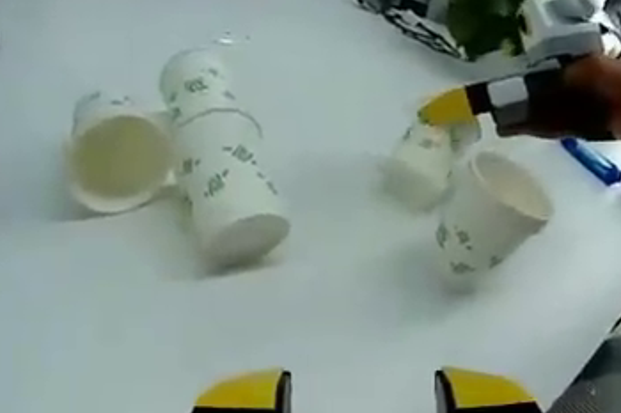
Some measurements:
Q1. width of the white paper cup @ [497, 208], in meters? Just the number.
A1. 0.065

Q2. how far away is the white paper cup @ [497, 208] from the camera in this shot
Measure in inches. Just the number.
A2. 9.3

